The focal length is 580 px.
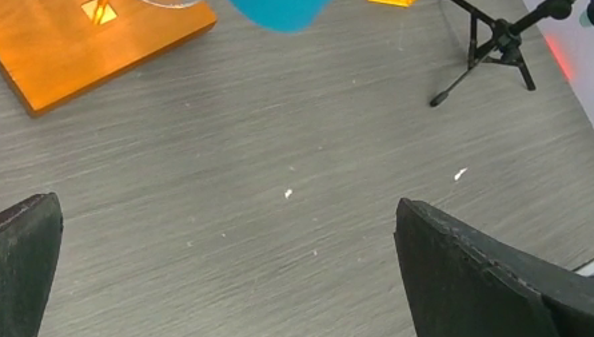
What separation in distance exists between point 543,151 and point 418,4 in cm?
25.1

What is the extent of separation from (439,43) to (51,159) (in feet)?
1.68

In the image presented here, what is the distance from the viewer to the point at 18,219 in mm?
118

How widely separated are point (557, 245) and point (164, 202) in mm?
487

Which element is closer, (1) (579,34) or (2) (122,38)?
(2) (122,38)

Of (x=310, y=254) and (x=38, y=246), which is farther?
(x=310, y=254)

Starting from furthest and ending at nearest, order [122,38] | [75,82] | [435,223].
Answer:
1. [122,38]
2. [75,82]
3. [435,223]

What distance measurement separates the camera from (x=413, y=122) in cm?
68.8

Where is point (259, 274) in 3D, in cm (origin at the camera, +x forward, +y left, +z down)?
(53.1, 3.5, 9.6)

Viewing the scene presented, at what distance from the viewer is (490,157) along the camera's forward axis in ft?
2.40

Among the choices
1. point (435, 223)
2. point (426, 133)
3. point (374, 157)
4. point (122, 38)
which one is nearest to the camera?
point (435, 223)

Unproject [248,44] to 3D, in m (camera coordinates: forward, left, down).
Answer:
(0.613, 0.053, -0.133)

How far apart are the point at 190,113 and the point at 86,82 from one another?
105mm

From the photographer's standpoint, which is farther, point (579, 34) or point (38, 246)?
point (579, 34)

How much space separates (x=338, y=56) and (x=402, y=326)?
0.983 feet

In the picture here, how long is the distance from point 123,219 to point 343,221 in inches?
8.80

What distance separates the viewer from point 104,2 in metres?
0.50

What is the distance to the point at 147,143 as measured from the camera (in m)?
0.52

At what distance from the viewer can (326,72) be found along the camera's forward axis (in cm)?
65.1

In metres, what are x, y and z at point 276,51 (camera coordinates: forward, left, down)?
(0.629, 0.023, -0.129)

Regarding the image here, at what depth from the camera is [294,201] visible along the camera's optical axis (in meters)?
0.57

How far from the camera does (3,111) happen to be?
0.47 metres

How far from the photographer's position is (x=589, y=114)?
2.942 feet
